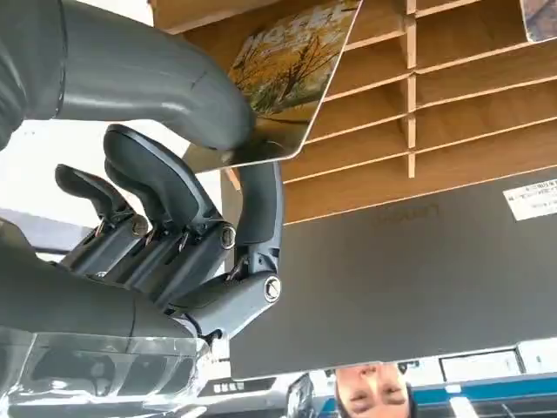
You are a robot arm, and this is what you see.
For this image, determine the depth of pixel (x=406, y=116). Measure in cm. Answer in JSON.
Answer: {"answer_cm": 18.8}
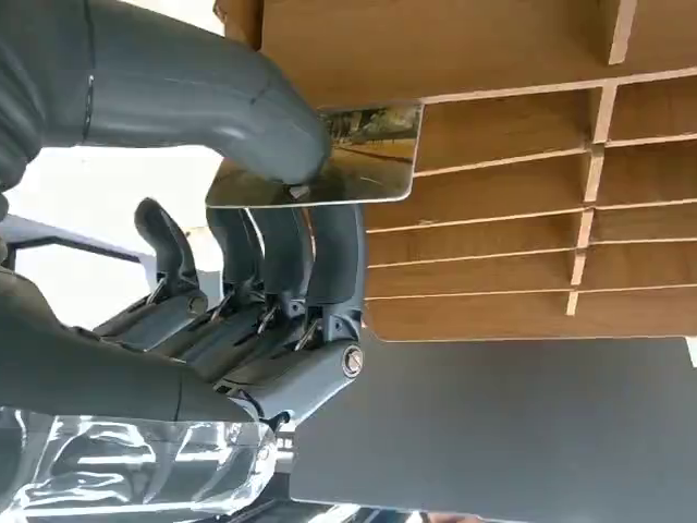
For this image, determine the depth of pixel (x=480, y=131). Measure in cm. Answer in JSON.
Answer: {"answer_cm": 14.7}
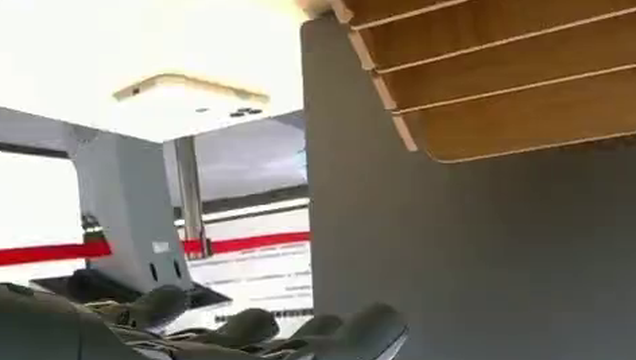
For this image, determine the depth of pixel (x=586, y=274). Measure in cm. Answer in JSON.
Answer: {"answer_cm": 30.1}
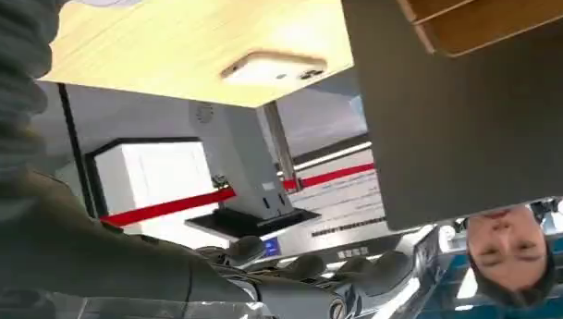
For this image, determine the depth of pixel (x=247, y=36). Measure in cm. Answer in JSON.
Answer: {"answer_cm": 44.0}
